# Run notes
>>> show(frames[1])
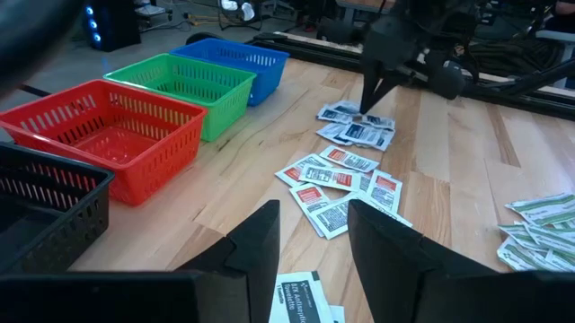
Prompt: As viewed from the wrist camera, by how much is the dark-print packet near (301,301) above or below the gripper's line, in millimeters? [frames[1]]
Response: Down 102 millimeters

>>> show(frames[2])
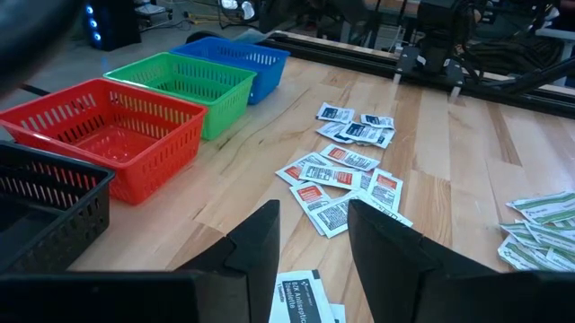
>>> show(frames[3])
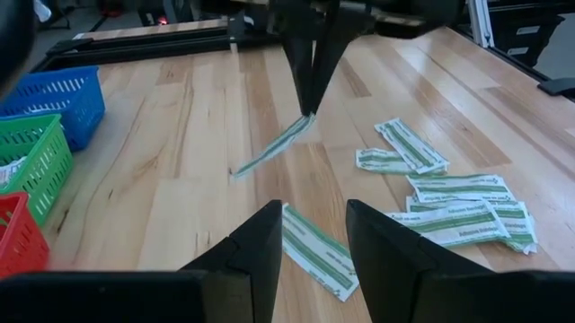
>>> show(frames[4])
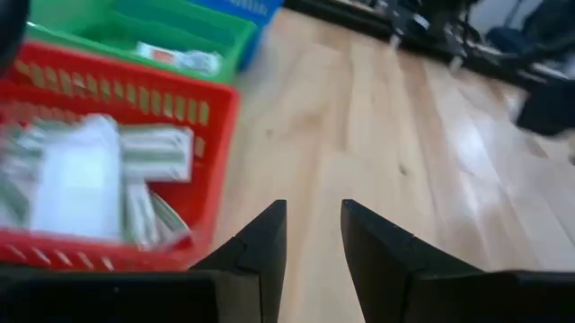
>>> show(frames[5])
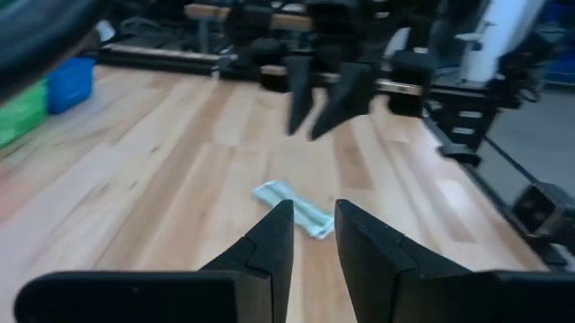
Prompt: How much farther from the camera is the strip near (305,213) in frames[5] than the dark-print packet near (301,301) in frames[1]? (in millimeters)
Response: 90 millimeters

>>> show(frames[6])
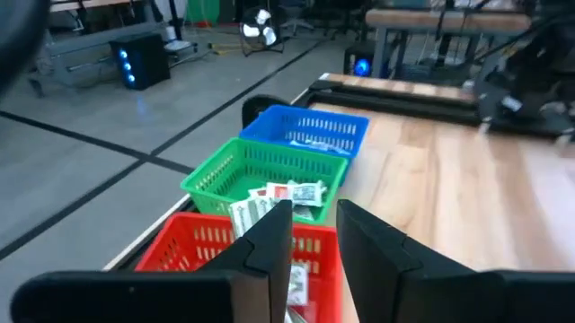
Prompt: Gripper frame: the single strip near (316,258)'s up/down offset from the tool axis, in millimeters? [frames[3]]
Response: Down 88 millimeters

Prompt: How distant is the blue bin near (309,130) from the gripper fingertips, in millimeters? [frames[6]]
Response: 351 millimeters

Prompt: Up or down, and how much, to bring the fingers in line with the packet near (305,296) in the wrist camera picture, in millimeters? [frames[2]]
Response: Down 100 millimeters

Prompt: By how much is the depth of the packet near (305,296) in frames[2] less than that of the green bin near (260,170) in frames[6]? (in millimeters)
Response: 181 millimeters

